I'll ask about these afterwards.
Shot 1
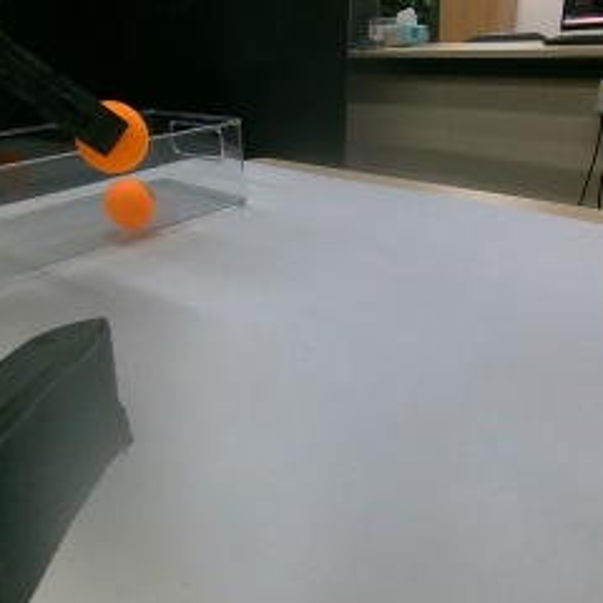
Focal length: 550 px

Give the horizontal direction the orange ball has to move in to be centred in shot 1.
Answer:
Right
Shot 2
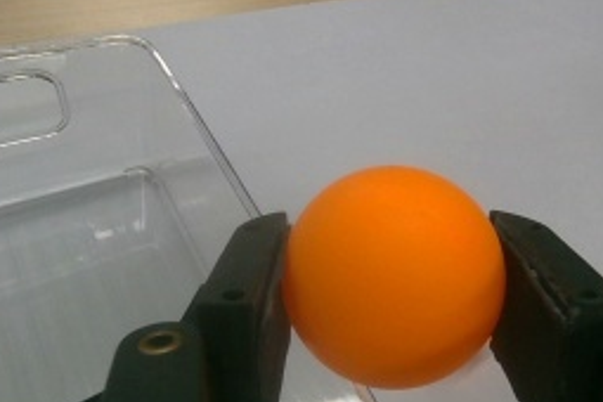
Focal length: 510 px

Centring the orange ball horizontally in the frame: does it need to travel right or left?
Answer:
Left
